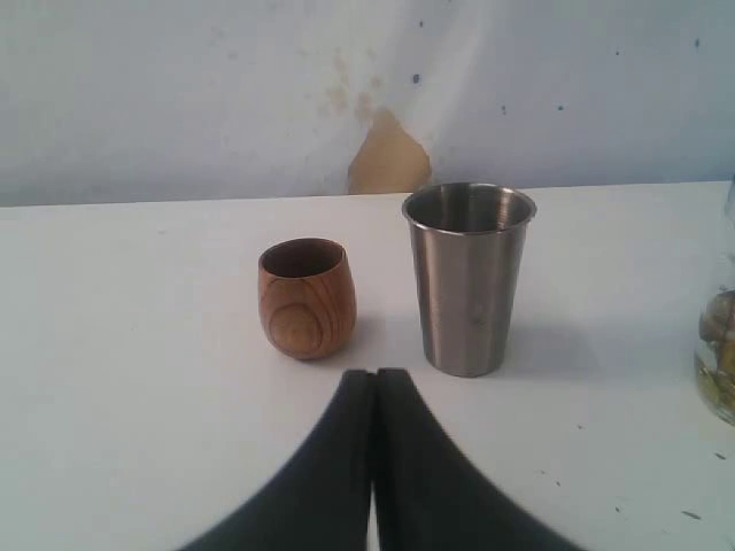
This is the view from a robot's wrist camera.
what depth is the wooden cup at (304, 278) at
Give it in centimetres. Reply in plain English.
In this image, the depth of the wooden cup at (304, 278) is roughly 39 cm.
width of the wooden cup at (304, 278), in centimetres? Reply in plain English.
In reality, the wooden cup at (304, 278) is 7 cm wide.
